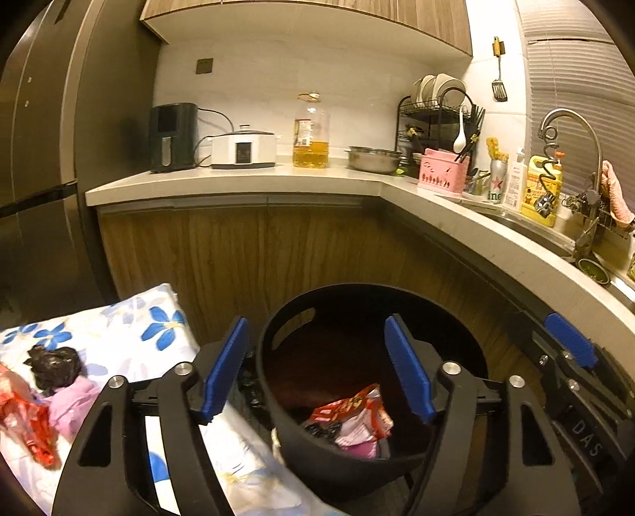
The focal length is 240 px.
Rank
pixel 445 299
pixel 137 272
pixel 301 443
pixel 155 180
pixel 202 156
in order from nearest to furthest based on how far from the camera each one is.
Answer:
pixel 301 443 < pixel 445 299 < pixel 155 180 < pixel 137 272 < pixel 202 156

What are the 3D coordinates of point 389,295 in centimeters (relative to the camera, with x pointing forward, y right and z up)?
(30.4, 9.4, -4.5)

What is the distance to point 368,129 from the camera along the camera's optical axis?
1159mm

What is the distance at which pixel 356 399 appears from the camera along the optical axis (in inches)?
13.94

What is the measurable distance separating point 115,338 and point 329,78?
1334 mm

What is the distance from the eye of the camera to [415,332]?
0.29 m

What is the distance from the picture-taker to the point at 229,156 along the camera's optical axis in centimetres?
81.0

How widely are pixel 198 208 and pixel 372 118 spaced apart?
1.01m

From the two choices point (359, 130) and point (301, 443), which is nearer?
point (301, 443)

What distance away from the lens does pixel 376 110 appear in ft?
3.67

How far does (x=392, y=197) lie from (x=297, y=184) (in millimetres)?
268

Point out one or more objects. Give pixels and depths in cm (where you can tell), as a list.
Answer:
- black trash bin (278, 381)
- crinkled black wad (54, 367)
- shiny red wrapper (28, 429)
- wooden cabinet doors (238, 246): 73.2 cm

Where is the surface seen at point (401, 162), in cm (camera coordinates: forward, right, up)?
(113.7, 43.6, 50.1)

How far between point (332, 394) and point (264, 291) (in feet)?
1.61

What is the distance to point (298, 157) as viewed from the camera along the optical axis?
3.197 feet

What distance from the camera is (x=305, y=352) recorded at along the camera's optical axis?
1.013ft

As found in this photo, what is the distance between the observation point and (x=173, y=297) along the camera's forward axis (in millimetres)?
389

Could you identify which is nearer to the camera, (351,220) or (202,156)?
(351,220)
